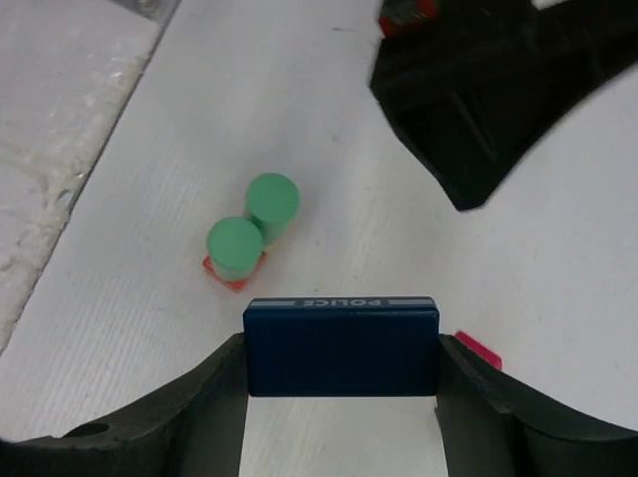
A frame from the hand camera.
Assuming they are the same real size, which would fill less of this camera's frame, the dark blue block at 341,346 or the cylinders at 258,220?
A. the cylinders
B. the dark blue block
A

If a depth image from this camera shows near things brighter, would the dark blue block at 341,346 appear darker than the cylinders at 258,220?
A. no
B. yes
A

